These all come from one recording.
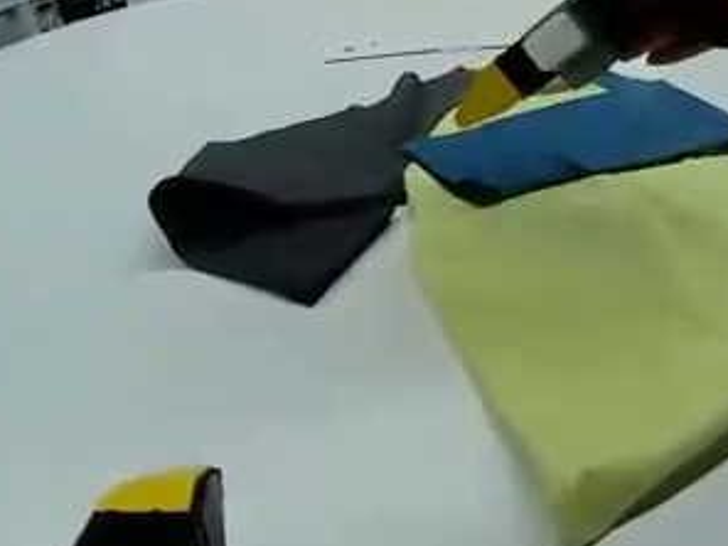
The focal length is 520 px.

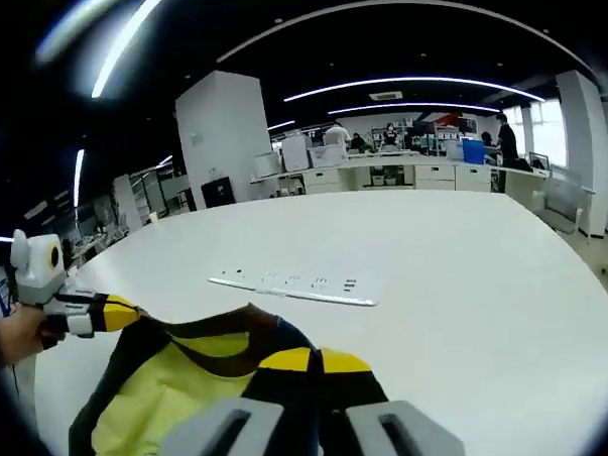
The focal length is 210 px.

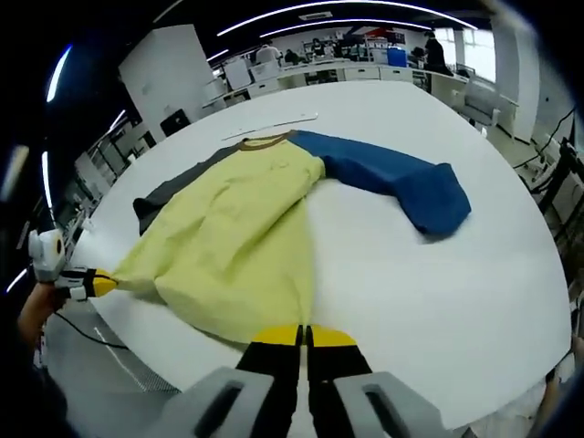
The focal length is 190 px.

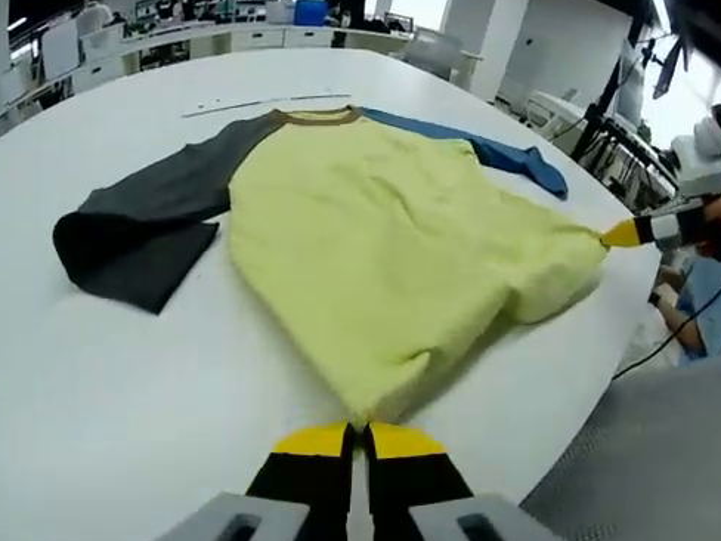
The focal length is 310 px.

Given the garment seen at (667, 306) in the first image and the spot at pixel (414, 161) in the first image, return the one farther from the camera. The spot at pixel (414, 161) in the first image.
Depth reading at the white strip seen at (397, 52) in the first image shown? 54.5cm.
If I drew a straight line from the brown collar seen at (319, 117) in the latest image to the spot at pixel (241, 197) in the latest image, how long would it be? 21.3cm.
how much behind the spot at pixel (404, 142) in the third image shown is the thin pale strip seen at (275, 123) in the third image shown 18.2cm.
